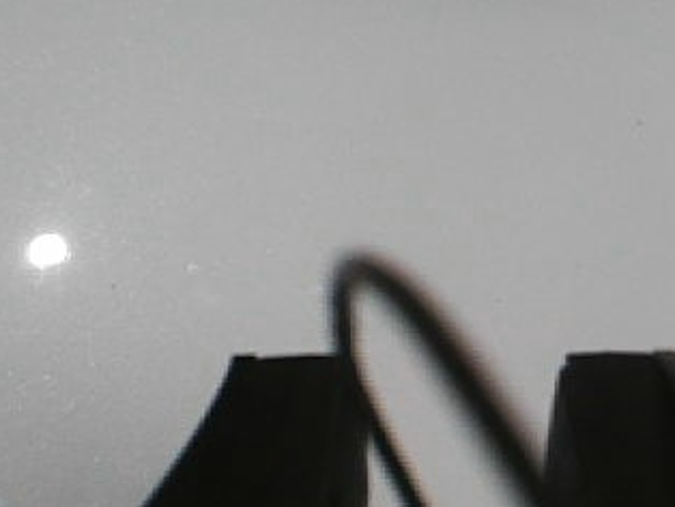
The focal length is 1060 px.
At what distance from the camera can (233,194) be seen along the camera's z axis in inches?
16.01

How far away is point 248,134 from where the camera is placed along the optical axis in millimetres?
423

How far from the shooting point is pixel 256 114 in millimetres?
429

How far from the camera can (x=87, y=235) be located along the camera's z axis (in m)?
0.392

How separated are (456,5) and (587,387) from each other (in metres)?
0.394

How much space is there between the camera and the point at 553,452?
107 millimetres

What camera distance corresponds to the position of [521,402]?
37.1 centimetres

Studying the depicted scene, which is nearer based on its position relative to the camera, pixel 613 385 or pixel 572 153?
pixel 613 385

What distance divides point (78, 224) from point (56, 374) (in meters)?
0.059

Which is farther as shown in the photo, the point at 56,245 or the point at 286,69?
the point at 286,69

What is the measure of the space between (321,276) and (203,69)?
108 millimetres

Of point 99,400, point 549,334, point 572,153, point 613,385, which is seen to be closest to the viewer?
point 613,385

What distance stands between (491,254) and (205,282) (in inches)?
4.22

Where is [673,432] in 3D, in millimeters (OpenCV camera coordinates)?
(29, 16, 93)

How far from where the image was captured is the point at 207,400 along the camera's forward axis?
14.27 inches

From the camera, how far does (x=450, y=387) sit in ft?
1.219

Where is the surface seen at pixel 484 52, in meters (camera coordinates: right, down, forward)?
(0.065, -0.089, 0.459)

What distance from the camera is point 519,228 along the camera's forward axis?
16.15 inches

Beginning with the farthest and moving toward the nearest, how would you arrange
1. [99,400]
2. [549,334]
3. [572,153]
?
[572,153] → [549,334] → [99,400]

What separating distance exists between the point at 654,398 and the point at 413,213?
0.313 metres

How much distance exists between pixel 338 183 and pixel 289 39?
78 mm

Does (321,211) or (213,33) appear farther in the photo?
(213,33)

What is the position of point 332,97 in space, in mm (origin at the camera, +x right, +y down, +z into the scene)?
(-2, -65, 437)
